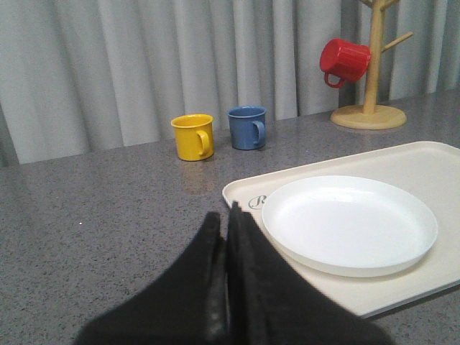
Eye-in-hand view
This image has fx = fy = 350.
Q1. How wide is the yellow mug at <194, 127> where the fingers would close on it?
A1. 6.6 cm

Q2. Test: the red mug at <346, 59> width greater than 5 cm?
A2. yes

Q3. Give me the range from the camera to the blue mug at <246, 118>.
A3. 63.5 cm

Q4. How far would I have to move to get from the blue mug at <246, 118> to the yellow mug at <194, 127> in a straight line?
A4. 9.9 cm

